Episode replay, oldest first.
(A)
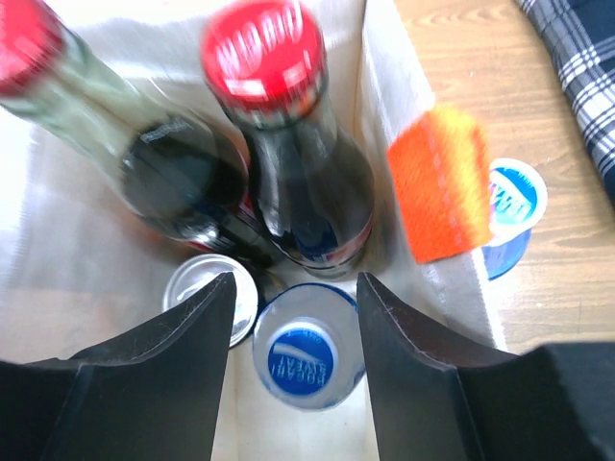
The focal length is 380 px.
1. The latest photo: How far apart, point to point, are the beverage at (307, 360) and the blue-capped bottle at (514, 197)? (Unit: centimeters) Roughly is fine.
~10 cm
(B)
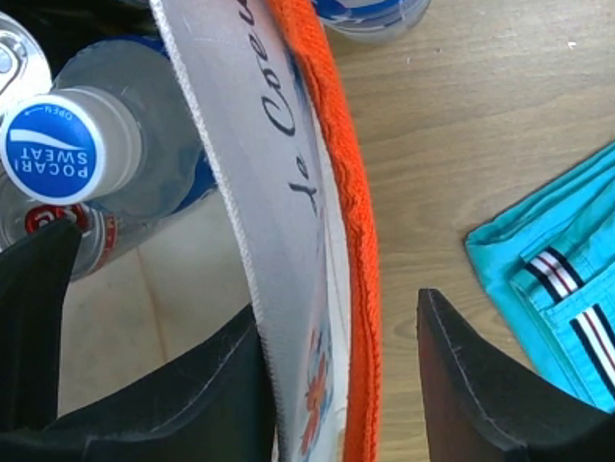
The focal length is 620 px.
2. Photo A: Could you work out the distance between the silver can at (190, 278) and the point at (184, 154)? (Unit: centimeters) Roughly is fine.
~8 cm
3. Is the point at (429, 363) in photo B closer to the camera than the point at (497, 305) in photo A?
yes
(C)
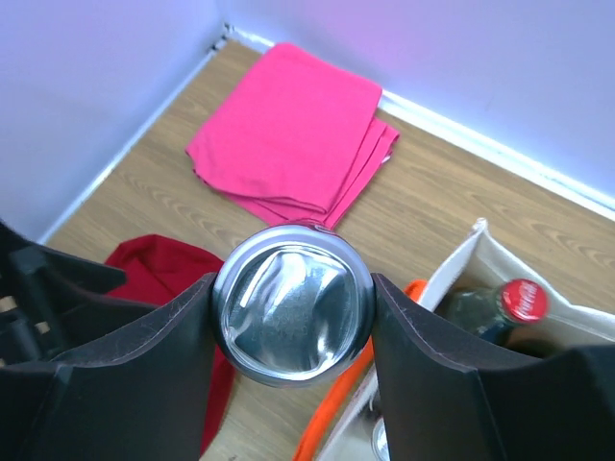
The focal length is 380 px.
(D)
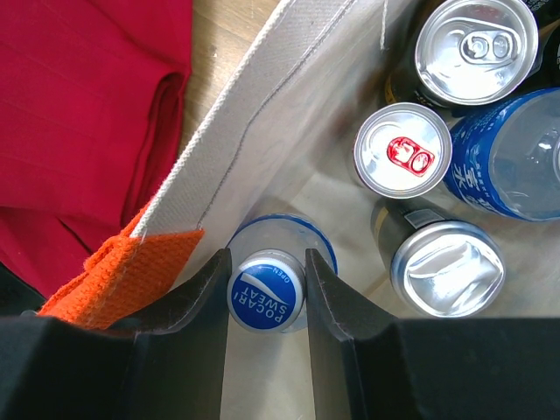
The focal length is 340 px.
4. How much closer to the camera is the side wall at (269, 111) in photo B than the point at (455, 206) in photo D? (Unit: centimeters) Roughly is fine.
16 cm
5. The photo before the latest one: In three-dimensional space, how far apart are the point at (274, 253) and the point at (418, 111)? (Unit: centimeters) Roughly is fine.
~56 cm
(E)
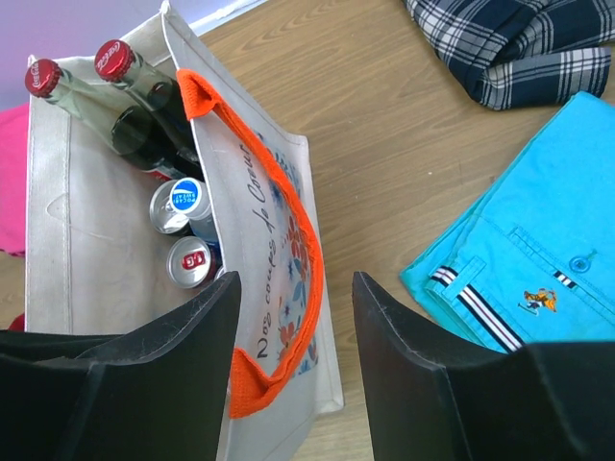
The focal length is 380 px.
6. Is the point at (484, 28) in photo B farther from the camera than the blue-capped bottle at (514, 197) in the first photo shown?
yes
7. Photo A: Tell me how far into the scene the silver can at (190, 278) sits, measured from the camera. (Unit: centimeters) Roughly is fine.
~21 cm
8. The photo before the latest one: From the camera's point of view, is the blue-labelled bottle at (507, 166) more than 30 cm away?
no
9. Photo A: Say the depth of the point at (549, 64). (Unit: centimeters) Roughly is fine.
~37 cm
